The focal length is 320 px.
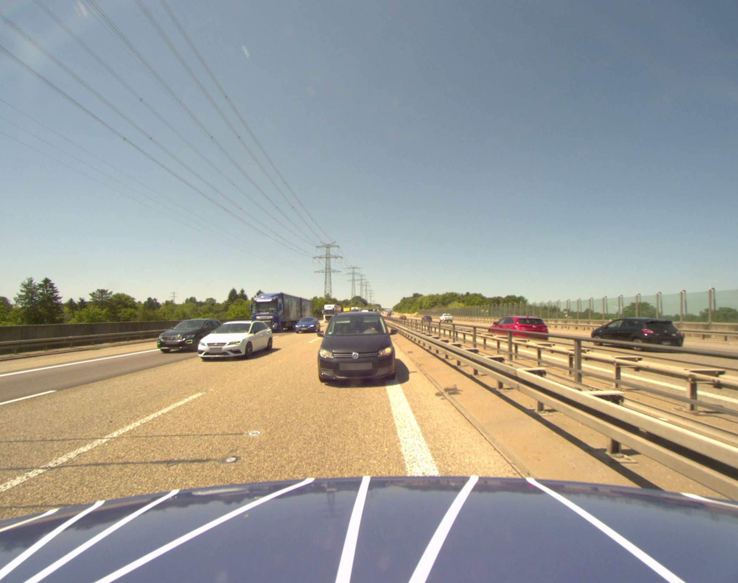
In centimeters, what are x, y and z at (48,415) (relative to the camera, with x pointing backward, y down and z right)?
(-561, 226, -586)

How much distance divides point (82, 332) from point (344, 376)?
2030cm

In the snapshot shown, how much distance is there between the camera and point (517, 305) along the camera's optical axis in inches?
2053

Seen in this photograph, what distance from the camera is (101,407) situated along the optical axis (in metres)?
6.08

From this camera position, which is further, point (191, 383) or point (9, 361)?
point (9, 361)

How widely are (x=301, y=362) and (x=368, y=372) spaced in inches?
215

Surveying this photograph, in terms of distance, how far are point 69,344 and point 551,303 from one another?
47463 millimetres

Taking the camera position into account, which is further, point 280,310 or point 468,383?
point 280,310

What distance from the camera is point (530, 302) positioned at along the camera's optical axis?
48361 millimetres

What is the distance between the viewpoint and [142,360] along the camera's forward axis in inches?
511

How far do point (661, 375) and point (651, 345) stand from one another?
1090cm

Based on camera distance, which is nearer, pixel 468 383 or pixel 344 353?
pixel 344 353

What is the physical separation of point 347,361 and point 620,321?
34.1 metres

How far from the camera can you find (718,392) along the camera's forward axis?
4.12 meters

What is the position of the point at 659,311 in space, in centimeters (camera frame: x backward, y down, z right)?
(-2645, 168, 2390)

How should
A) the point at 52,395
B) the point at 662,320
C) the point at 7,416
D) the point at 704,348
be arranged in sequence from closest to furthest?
the point at 7,416
the point at 52,395
the point at 704,348
the point at 662,320

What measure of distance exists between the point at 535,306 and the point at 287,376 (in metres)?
45.8

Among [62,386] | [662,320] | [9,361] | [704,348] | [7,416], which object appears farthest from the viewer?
[662,320]

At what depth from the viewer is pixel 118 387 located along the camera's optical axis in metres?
7.88

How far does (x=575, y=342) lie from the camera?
1213 cm

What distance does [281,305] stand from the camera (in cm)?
3007

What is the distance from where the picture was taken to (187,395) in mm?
6861

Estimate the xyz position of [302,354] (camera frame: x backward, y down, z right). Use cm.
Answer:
(-1348, 272, -286)
